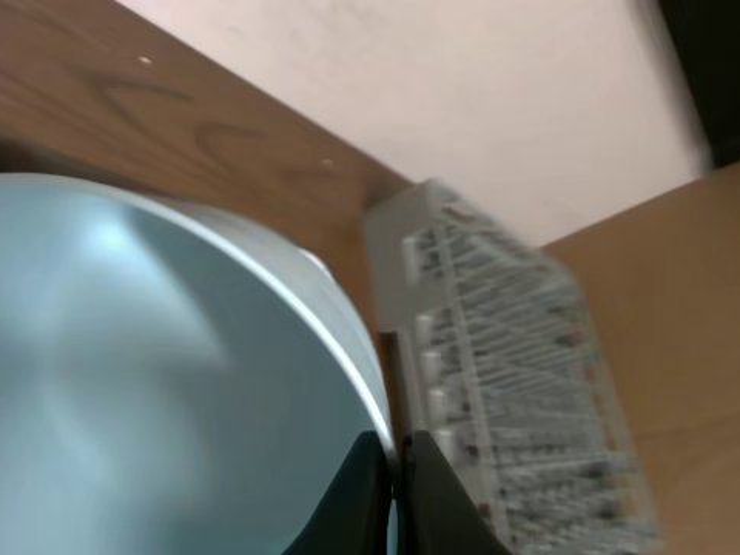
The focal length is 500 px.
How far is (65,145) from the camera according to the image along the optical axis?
0.359 metres

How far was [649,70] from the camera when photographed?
2.029ft

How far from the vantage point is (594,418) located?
2.642 ft

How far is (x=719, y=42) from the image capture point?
2.043 ft

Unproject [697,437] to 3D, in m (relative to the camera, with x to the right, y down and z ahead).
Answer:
(0.538, 0.262, 0.788)

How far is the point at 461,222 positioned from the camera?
64.8 centimetres

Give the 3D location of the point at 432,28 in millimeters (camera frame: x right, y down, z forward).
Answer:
(65, -258, 514)

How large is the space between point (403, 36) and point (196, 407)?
0.481 m

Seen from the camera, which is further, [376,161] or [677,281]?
[677,281]

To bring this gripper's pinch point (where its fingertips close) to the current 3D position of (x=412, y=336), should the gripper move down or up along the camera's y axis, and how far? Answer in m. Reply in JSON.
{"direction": "down", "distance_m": 0.029}

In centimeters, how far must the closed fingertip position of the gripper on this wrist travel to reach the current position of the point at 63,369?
9.5

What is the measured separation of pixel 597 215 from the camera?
945 mm

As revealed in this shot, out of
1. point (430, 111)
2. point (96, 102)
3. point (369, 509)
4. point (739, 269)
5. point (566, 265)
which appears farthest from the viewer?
point (566, 265)

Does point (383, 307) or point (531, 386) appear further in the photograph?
point (531, 386)

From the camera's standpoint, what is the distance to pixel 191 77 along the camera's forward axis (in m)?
0.481

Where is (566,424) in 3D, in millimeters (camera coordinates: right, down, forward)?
(288, 215, 716)

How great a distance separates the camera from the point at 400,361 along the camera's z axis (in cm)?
53.3

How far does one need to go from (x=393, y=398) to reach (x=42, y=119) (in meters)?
0.385

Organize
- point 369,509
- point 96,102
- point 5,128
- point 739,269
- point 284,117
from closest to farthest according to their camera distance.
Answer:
point 369,509 < point 5,128 < point 96,102 < point 284,117 < point 739,269

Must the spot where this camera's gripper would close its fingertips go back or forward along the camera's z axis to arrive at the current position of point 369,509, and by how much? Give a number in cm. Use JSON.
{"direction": "back", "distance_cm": 3.0}

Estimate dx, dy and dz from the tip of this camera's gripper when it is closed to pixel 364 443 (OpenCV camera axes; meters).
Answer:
(-0.005, -0.006, -0.010)

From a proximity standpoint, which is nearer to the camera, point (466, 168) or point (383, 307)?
point (383, 307)

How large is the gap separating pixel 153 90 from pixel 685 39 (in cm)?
62.0

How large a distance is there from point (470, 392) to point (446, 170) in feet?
1.258

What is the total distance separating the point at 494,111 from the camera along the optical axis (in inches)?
25.30

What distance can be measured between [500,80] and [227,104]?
0.319 meters

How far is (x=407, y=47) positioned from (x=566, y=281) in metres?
0.552
